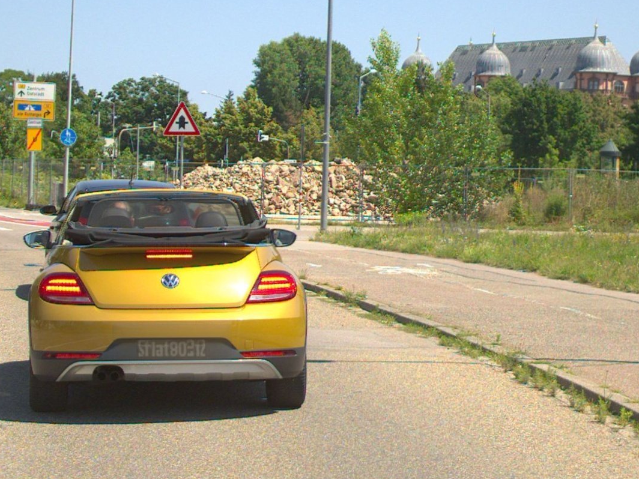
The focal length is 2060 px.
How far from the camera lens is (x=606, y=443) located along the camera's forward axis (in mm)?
12069

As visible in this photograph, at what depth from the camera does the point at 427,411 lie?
1372cm

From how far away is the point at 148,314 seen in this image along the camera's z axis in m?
12.3

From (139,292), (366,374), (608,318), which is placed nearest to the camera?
(139,292)

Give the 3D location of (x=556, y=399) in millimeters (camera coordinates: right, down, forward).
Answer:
(1661, 1115, 14462)

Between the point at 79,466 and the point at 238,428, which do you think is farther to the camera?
the point at 238,428

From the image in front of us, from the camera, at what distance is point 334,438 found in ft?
40.5

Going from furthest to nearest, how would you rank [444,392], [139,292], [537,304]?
[537,304] → [444,392] → [139,292]

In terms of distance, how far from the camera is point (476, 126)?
6812 centimetres

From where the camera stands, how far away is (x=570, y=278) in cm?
2962

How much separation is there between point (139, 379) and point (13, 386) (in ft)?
10.1

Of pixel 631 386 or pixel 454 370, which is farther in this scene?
pixel 454 370

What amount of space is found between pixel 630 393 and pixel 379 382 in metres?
2.13

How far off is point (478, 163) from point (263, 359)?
57.6 metres

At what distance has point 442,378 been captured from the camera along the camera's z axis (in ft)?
52.0

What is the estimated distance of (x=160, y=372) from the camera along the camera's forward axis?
12.1m

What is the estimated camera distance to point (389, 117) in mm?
69002

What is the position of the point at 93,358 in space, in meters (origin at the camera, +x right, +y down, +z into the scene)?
(-1.33, 0.69, 12.17)

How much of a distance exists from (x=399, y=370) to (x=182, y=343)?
14.5 feet

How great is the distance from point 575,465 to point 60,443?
9.92 ft

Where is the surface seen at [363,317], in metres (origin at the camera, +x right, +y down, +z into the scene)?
(0.48, 0.85, 22.58)

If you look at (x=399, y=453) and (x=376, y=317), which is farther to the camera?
(x=376, y=317)

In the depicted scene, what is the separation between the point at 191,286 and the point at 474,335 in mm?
7370
